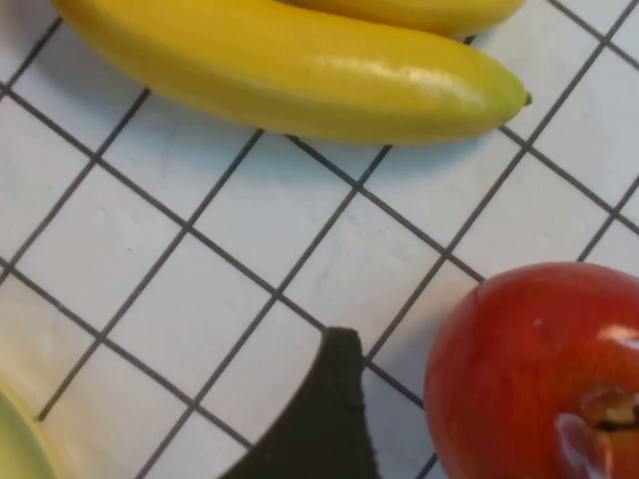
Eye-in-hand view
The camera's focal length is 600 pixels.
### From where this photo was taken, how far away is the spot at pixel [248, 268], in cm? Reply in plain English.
The camera sees the spot at pixel [248, 268] at a depth of 21.4 centimetres.

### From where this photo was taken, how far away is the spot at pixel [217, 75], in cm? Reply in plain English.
The camera sees the spot at pixel [217, 75] at a depth of 17.0 centimetres.

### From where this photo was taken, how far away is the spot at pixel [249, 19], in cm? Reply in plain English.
The camera sees the spot at pixel [249, 19] at a depth of 17.5 centimetres.

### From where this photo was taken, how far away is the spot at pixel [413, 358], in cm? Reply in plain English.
The camera sees the spot at pixel [413, 358] at a depth of 21.4 centimetres.

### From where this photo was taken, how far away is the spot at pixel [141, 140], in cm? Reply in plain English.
The camera sees the spot at pixel [141, 140] at a depth of 21.3 centimetres.

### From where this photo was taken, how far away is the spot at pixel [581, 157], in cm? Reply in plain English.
The camera sees the spot at pixel [581, 157] at a depth of 21.4 centimetres.

